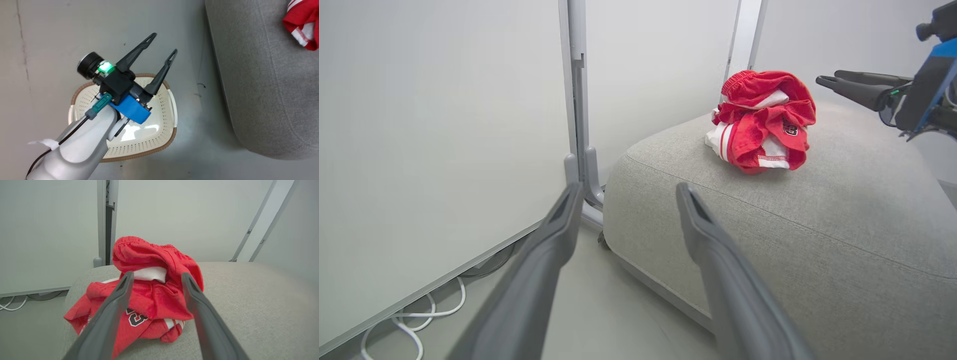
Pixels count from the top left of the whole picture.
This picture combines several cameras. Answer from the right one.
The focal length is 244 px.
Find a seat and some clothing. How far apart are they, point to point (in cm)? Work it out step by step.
Seat: at (792, 215), depth ≈ 31.3 cm
Clothing: at (762, 122), depth ≈ 33.9 cm
Difference in the image plane ≈ 12.8 cm
Depth difference = 33.9 − 31.3 = 2.6 cm
Total distance = √(difference in the image plane² + depth difference²) = √(12.8² + 2.6²) = 13.1 cm
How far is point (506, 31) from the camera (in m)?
0.468
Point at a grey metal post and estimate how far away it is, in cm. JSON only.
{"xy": [578, 100], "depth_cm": 66.6}
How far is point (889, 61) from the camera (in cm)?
82.5
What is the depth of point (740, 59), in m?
1.307
